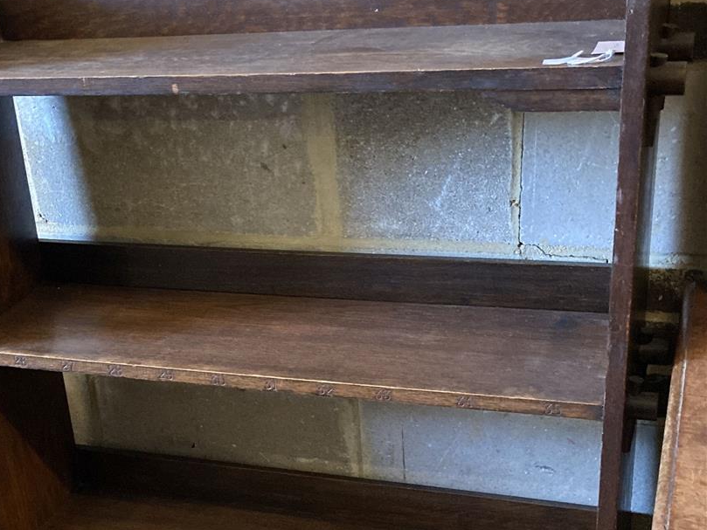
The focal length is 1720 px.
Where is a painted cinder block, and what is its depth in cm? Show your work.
Location: (172, 165)
Edges: (26, 156), (310, 173)
Size in pixels = √((310 - 26)² + (173 - 156)²) = 285 px
True size ≈ 38.7 cm
Depth = focal length · true size / size in pixels = 1720 · 38.7 / 285 = 233.6 cm
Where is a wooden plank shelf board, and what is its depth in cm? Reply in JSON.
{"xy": [282, 61], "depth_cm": 192.6}
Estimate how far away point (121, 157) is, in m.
2.362
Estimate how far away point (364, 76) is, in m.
1.837
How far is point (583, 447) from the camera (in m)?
2.276
